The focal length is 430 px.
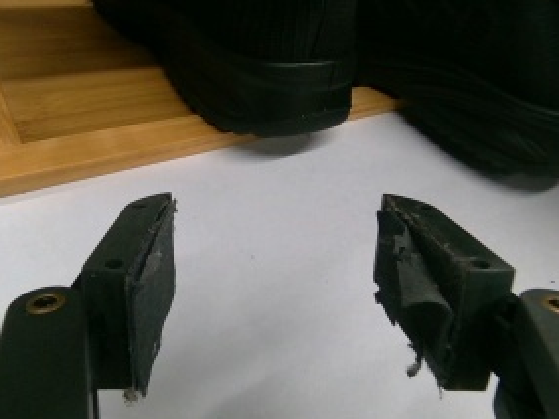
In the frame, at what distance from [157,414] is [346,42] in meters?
0.174

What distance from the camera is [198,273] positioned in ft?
0.552

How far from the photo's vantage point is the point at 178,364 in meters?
0.142

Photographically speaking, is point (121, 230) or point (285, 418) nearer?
point (121, 230)

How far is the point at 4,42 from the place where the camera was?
0.239 meters

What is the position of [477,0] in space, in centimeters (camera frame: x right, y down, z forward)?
(10.8, -11.5, 24.4)

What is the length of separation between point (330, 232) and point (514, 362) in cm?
13.4

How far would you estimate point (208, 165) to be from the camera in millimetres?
215

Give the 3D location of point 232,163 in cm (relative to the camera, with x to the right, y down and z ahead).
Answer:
(-2.5, -2.4, 22.1)

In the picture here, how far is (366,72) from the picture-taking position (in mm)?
297

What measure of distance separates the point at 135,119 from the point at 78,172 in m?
0.049

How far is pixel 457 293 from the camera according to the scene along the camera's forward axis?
7.7 cm

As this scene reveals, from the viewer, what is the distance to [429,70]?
27.1 centimetres

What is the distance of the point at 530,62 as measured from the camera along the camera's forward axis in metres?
0.236

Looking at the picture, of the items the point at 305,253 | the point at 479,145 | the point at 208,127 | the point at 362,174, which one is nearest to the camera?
the point at 305,253

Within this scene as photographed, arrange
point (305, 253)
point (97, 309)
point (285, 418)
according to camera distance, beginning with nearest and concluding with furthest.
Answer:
point (97, 309), point (285, 418), point (305, 253)

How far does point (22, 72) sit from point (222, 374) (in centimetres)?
19.6

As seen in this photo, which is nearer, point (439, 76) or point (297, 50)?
point (297, 50)

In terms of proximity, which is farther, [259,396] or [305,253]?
[305,253]

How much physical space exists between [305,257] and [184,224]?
0.054 m

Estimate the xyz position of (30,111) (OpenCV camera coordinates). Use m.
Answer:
(-0.124, -0.049, 0.202)

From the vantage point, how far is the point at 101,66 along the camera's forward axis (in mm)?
246

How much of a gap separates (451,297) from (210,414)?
9.0 centimetres
